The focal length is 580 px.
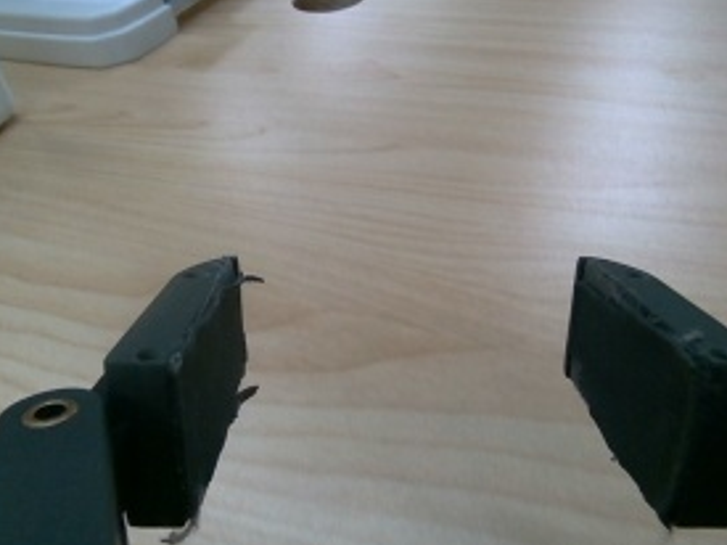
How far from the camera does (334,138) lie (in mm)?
259

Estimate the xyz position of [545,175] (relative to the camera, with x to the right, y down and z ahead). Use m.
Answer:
(0.072, -0.038, 0.226)

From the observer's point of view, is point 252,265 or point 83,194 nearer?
point 252,265

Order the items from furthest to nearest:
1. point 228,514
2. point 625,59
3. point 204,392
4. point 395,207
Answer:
point 625,59
point 395,207
point 228,514
point 204,392

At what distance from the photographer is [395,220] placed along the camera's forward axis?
0.705ft

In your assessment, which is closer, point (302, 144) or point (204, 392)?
point (204, 392)

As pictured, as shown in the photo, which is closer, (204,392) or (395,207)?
(204,392)

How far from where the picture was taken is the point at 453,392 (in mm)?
161

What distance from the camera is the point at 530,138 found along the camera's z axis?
0.803ft

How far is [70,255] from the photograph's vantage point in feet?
0.715

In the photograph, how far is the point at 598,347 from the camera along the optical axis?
0.089 m

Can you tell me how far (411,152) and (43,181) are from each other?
0.165m

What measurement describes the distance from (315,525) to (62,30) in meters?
0.326

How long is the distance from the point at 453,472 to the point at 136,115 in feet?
0.790

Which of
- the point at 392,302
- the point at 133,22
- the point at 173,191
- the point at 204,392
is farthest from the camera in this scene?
the point at 133,22

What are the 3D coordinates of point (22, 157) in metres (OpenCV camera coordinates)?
(-0.164, -0.055, 0.273)

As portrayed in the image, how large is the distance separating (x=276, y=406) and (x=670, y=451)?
0.112m

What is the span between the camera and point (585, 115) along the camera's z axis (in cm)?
25.4

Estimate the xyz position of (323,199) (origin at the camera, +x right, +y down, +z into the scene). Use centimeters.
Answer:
(-1.6, -2.9, 22.8)

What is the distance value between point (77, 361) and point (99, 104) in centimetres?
17.7

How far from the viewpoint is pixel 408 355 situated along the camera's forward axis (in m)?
0.171

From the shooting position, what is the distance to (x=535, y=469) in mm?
143

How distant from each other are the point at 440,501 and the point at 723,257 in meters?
0.125
